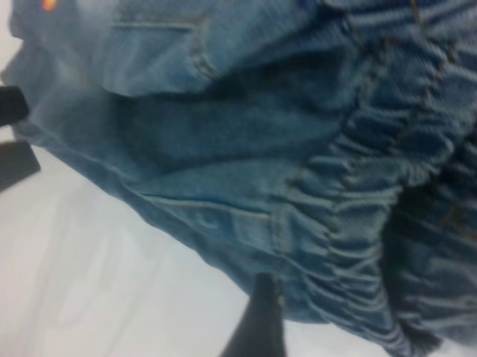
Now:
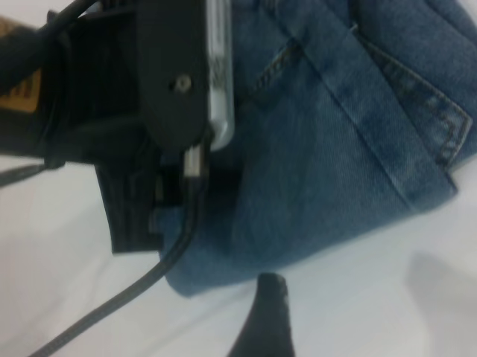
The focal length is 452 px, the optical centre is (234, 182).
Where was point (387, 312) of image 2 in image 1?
[200, 282]
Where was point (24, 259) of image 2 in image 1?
[11, 331]
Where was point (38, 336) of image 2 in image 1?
out of view
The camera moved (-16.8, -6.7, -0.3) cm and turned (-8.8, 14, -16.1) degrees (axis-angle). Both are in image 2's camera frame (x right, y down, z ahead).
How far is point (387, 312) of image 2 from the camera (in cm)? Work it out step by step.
Match in image 1: (200, 282)
Lens distortion: small
Without the rotation = (200, 282) rotated by (8.8, -14, 16.1) degrees = (70, 186)
Parallax in x = 70 − 387 = -317 px
Pixels from centre = 70 − 234 = -164 px
Depth = (focal length × move right − pixels from centre × move ahead) / parallax = (452 × (-16.8) − (-164) × (-0.3)) / (-317) = (-7593.6 − 49.2) / (-317) = -7642.8 / (-317) = 24.1 cm
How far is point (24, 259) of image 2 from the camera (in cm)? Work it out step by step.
Match in image 1: (11, 331)
Lens distortion: small
Without the rotation = (11, 331) rotated by (8.8, -14, 16.1) degrees = (-168, 184)
Parallax in x = -168 − 24 = -192 px
Pixels from centre = -168 − 234 = -402 px
Depth = (focal length × move right − pixels from centre × move ahead) / parallax = (452 × (-16.8) − (-402) × (-0.3)) / (-192) = (-7593.6 − 120.6) / (-192) = -7714.2 / (-192) = 40.2 cm
